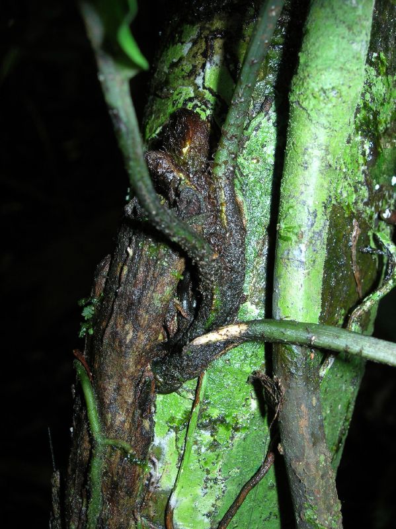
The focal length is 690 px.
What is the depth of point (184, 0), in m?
0.37
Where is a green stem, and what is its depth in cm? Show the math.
Pixel: (89, 402)
Opposite edges: (77, 360), (100, 443)
Size in the image = sqrt((100 - 77)^2 + (443 - 360)^2) = 86 px
True size: about 4.4 cm
Depth = focal length * true size / size in the image = 690 * 4.4 / 86 = 35.3 cm
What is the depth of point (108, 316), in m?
0.35
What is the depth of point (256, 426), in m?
0.36
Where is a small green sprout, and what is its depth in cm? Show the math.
Pixel: (88, 314)
Opposite edges: (82, 337), (92, 297)
Size in the image = sqrt((92 - 82)^2 + (337 - 297)^2) = 41 px
True size: about 2.2 cm
Depth = focal length * true size / size in the image = 690 * 2.2 / 41 = 37.0 cm
